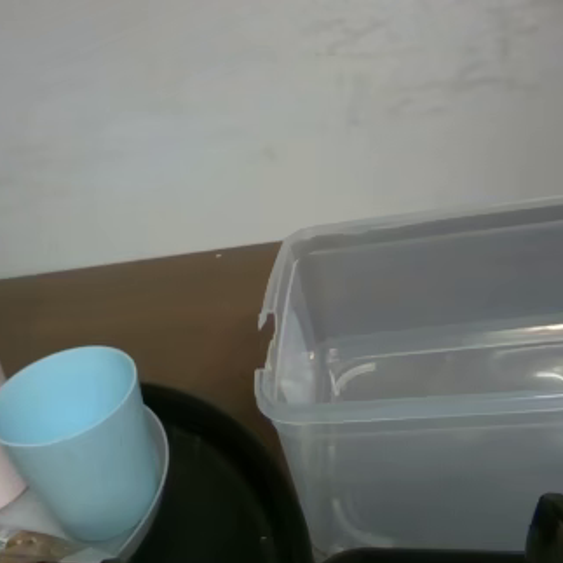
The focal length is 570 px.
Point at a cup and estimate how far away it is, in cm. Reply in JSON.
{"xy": [91, 485], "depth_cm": 27.2}
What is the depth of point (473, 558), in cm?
23.8
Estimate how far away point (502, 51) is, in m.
0.52
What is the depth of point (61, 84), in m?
0.57
